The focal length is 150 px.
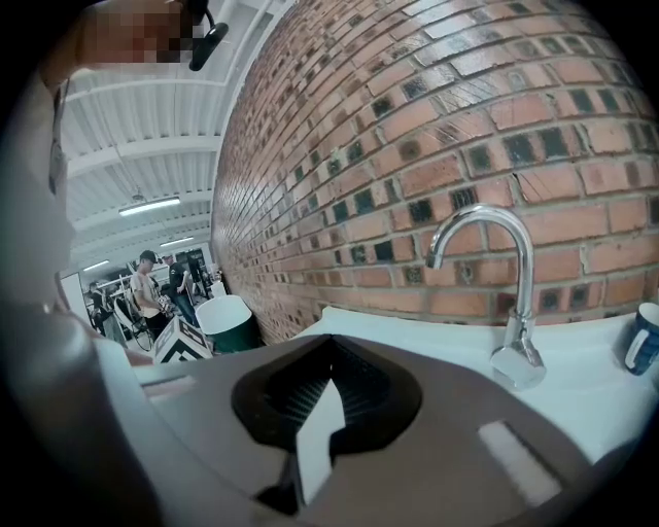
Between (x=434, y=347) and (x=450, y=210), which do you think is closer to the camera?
(x=450, y=210)

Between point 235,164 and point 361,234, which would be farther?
point 235,164

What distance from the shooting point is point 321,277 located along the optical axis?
533 mm

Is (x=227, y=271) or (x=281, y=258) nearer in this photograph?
(x=281, y=258)

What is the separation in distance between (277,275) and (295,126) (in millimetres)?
692

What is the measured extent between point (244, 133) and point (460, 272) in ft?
4.18

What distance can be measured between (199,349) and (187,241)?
5689 mm

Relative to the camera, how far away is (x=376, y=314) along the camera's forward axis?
400 millimetres

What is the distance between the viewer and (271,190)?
0.65 m

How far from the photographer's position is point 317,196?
0.45m

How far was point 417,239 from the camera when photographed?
0.919 feet

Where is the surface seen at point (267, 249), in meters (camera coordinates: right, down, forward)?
(-0.364, -0.062, 0.836)

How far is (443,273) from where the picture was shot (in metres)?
0.26

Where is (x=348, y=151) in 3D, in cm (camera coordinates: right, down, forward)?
(4.0, -26.3, 33.1)

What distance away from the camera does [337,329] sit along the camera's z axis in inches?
19.08

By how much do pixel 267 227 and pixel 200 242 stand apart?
505.2cm

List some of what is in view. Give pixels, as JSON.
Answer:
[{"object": "blue cup", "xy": [645, 335]}, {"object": "faucet", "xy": [525, 279]}]

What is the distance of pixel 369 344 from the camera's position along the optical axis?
0.09m
